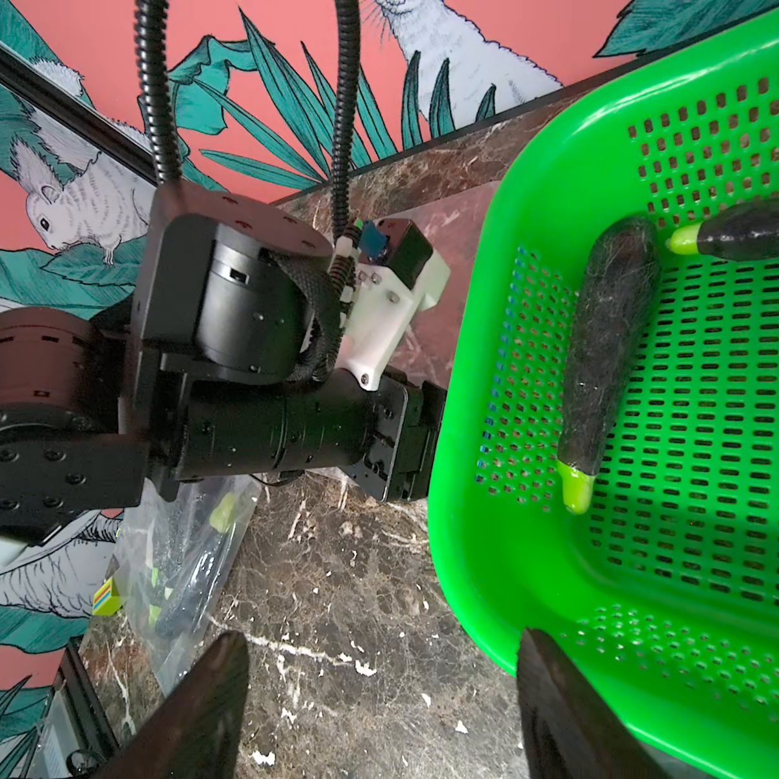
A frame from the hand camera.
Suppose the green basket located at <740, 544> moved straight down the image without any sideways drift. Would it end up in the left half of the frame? no
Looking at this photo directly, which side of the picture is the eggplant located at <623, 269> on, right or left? right
